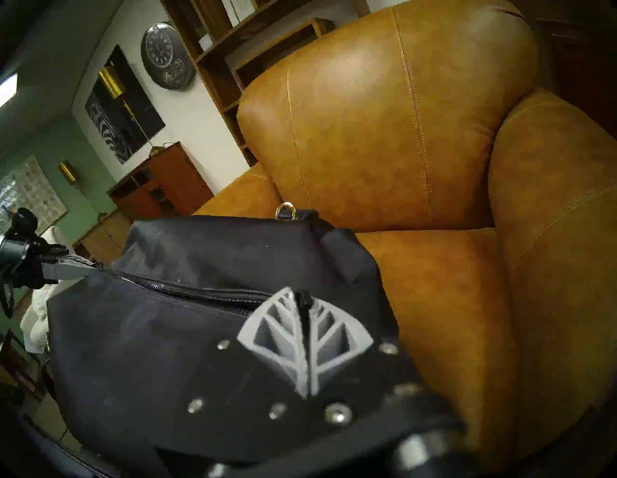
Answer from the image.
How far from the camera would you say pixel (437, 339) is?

261 millimetres.

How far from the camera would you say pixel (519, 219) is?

249 millimetres.

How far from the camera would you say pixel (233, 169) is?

2266 millimetres.

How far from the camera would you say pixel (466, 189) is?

420 millimetres.

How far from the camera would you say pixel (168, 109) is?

2124 millimetres.

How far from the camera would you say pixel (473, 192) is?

419 millimetres.

